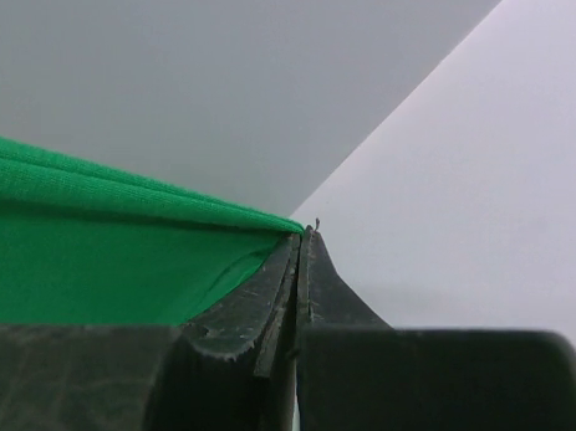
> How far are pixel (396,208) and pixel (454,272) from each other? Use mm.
104
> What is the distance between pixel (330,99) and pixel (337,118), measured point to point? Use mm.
32
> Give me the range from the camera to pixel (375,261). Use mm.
526
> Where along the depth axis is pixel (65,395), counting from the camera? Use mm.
33
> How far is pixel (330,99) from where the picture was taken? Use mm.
515
